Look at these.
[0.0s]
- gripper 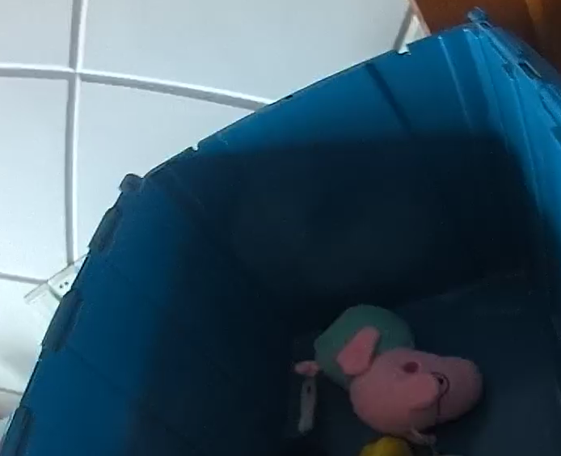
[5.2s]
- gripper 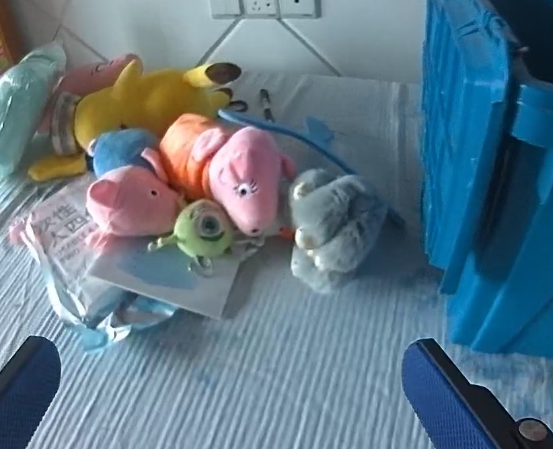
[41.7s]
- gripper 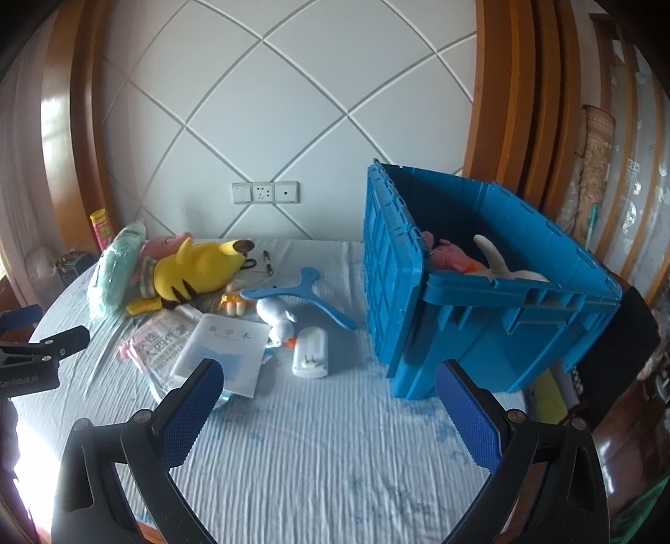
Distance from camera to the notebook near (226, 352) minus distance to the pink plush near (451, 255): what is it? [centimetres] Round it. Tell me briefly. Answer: Looks like -12 centimeters.
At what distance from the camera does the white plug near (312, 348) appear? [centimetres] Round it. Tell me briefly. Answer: 49 centimeters.
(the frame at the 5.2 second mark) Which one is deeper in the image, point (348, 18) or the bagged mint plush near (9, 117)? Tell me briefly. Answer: Probably point (348, 18).
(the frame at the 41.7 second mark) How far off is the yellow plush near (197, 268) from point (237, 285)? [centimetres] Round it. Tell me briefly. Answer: The distance is about 11 centimeters.
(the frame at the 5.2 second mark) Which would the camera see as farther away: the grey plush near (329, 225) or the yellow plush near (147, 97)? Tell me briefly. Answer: The yellow plush, I'd say.
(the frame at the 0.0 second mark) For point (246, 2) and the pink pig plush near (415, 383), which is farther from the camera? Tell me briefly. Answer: Point (246, 2) is further.
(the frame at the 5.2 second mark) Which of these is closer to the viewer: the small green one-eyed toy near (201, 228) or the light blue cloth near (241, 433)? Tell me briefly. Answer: Going with the light blue cloth.
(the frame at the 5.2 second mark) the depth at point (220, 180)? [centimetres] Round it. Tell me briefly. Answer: Close to 45 centimeters.
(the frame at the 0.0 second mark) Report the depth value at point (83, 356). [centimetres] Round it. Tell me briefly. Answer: Its depth is about 36 centimeters.
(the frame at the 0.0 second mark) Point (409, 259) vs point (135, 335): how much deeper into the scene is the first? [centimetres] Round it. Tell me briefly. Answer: About 13 centimeters further away.
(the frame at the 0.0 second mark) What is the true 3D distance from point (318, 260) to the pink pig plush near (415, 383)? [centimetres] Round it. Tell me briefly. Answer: roughly 20 centimeters
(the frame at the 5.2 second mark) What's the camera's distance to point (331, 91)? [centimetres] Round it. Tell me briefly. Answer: 78 centimeters or so.
